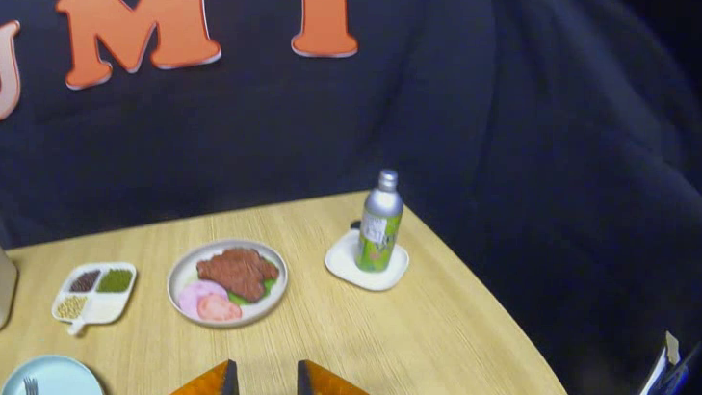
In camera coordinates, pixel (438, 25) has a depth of 0.624 m.
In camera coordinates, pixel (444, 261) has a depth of 0.585 m.
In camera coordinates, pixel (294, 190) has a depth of 0.752 m.
